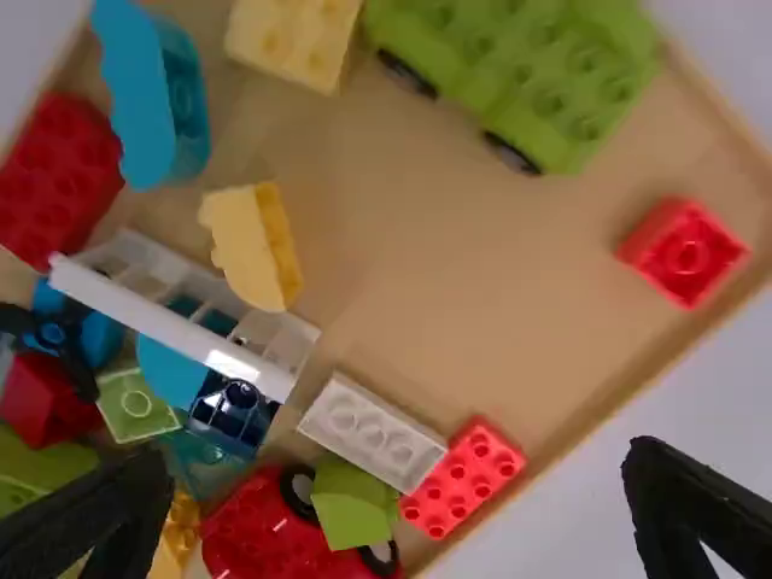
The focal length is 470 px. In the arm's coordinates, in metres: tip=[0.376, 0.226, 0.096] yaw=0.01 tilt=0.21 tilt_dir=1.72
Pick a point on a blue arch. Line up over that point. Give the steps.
Blue arch: pixel (155, 95)
Spot straight below the gripper: (405, 306)
Error right in the image ≈ -0.083 m
Error up in the image ≈ 0.083 m
Image right, in the arm's axes = (cos(yaw), sin(yaw)) = (cos(0.01), sin(0.01)) = (1.000, 0.010)
Image up, in the arm's axes = (-sin(yaw), cos(yaw)) = (-0.010, 1.000)
Move = error right × image right + error up × image up = -0.083 × (1.000, 0.010) + 0.083 × (-0.010, 1.000) = (-0.084, 0.082) m
Goal = tip + move = (0.376, 0.226) + (-0.084, 0.082) = (0.292, 0.308) m
Length of the move = √((-0.084)² + 0.082²) = 0.117 m
Lined up to begin with (within 0.02 m)? 0.117 ≥ 0.02, so no
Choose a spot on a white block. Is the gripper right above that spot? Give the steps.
White block: pixel (373, 431)
Spot straight below the gripper: (405, 306)
Error right in the image ≈ -0.015 m
Error up in the image ≈ -0.055 m
Image right, in the arm's axes = (cos(yaw), sin(yaw)) = (cos(0.01), sin(0.01)) = (1.000, 0.010)
Image up, in the arm's axes = (-sin(yaw), cos(yaw)) = (-0.010, 1.000)
Move = error right × image right + error up × image up = -0.015 × (1.000, 0.010) + (-0.055) × (-0.010, 1.000) = (-0.014, -0.055) m
Goal = tip + move = (0.376, 0.226) + (-0.014, -0.055) = (0.362, 0.171) m
Length of the move = √((-0.014)² + (-0.055)²) = 0.057 m
Lined up (within 0.02 m)? 0.057 ≥ 0.02, so no
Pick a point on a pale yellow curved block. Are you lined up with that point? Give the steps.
Pale yellow curved block: pixel (255, 244)
Spot straight below the gripper: (405, 306)
Error right in the image ≈ -0.055 m
Error up in the image ≈ 0.033 m
Image right, in the arm's axes = (cos(yaw), sin(yaw)) = (cos(0.01), sin(0.01)) = (1.000, 0.010)
Image up, in the arm's axes = (-sin(yaw), cos(yaw)) = (-0.010, 1.000)
Move = error right × image right + error up × image up = -0.055 × (1.000, 0.010) + 0.033 × (-0.010, 1.000) = (-0.055, 0.032) m
Goal = tip + move = (0.376, 0.226) + (-0.055, 0.032) = (0.321, 0.258) m
Length of the move = √((-0.055)² + 0.032²) = 0.064 m
Lined up (within 0.02 m)? 0.064 ≥ 0.02, so no
